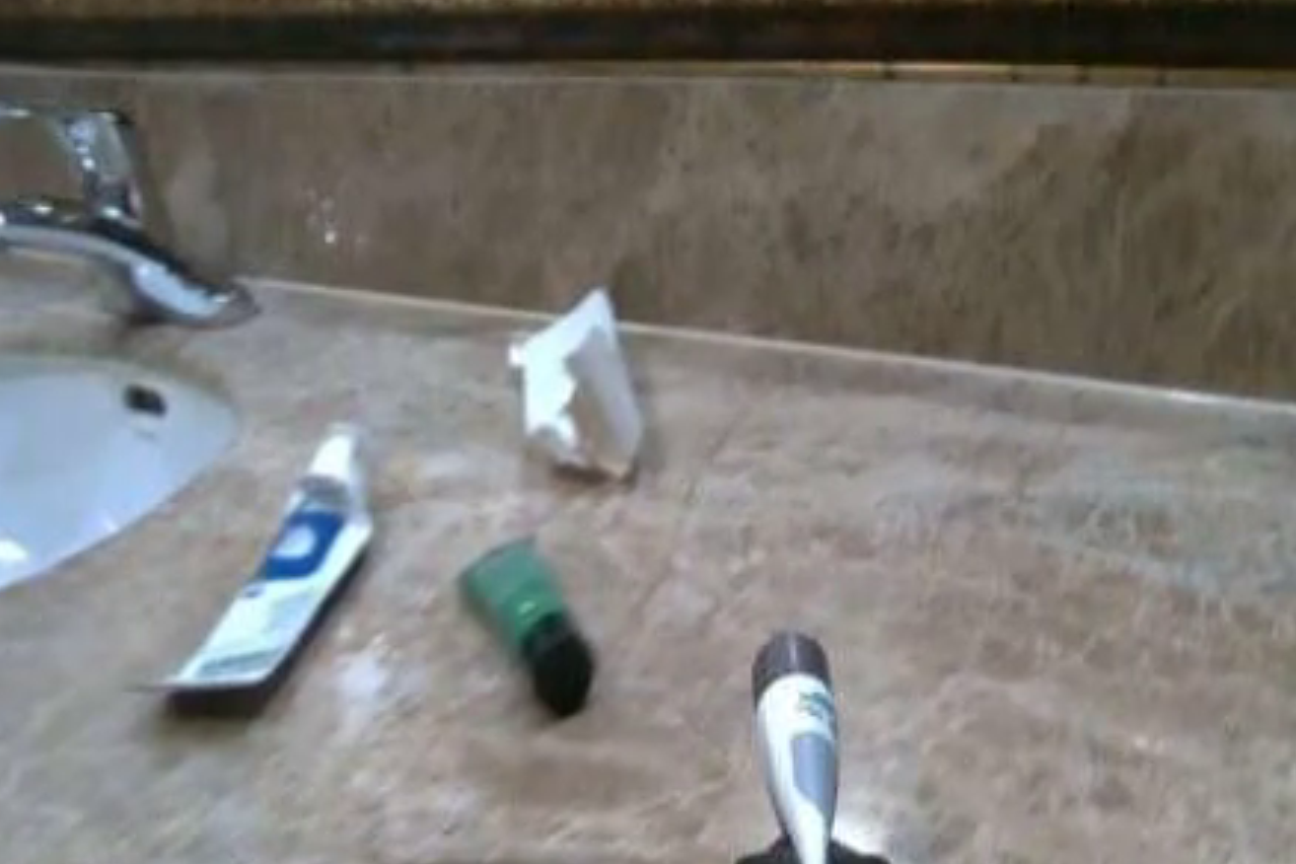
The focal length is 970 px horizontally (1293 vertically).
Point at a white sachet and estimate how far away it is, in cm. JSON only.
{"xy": [578, 386], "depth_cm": 46.4}
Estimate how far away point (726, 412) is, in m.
0.555
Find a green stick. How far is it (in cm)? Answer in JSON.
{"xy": [525, 622], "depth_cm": 37.5}
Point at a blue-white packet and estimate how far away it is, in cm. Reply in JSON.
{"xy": [282, 590], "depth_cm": 41.8}
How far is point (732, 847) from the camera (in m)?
0.308
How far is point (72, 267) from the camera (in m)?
0.835
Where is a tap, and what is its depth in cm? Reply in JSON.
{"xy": [87, 208], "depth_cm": 67.7}
